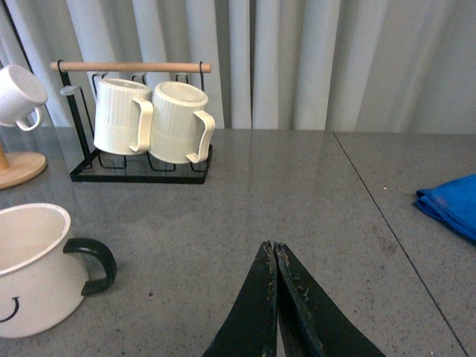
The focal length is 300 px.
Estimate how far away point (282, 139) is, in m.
0.665
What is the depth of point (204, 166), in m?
0.548
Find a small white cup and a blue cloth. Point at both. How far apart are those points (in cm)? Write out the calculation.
Small white cup: at (124, 108), depth: about 42.0 cm
Blue cloth: at (450, 202), depth: about 41.2 cm
Offset in the image plane: about 47.9 cm
Depth offset = 42.0 - 41.2 = 0.8 cm
Total distance = sqrt(offset in the image plane^2 + depth offset^2) = sqrt(47.9^2 + 0.8^2) = 47.9 cm
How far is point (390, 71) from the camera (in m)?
0.660
